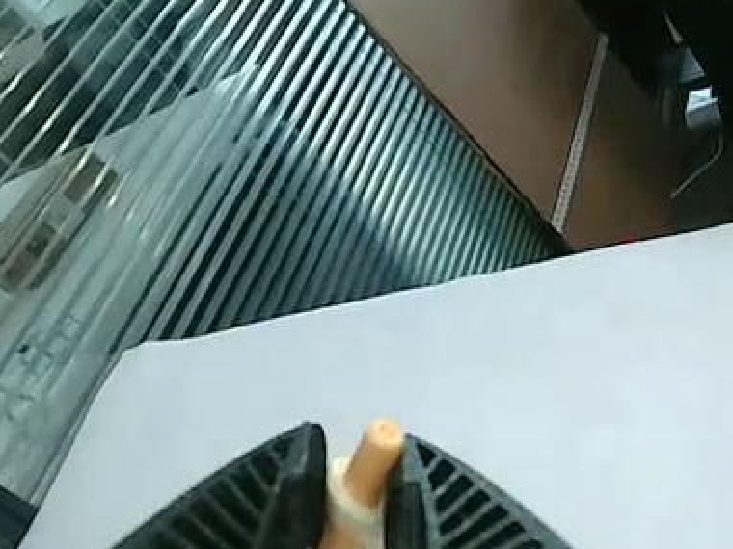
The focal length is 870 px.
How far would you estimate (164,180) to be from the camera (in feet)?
3.019

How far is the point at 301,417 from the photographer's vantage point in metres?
0.570

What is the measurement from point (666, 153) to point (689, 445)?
50.40 inches

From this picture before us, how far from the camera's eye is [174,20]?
970 millimetres

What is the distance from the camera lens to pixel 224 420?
615mm

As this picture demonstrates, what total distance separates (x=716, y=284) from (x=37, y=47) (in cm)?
67.3

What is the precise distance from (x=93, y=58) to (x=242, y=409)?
1.486ft

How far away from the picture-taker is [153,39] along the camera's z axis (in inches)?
37.23

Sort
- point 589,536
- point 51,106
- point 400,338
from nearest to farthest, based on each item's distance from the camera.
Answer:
point 589,536 → point 400,338 → point 51,106

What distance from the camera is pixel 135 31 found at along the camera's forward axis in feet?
3.056

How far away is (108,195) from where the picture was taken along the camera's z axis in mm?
870

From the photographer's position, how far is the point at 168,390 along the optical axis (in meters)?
0.687

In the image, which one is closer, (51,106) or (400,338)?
(400,338)

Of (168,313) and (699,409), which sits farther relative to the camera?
(168,313)

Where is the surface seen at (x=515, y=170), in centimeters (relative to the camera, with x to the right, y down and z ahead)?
(22.3, -15.5, 129.9)

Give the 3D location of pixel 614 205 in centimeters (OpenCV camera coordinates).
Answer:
(40.2, -11.3, 141.0)

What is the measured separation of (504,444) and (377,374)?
0.121 metres

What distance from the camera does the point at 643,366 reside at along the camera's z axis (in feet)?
1.436

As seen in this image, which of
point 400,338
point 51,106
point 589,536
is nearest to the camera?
point 589,536

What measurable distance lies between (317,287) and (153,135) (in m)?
0.260

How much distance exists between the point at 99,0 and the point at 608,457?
0.726 m

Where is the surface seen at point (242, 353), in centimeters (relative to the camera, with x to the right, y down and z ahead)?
(-9.5, 6.0, 66.1)

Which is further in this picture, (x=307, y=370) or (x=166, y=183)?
(x=166, y=183)
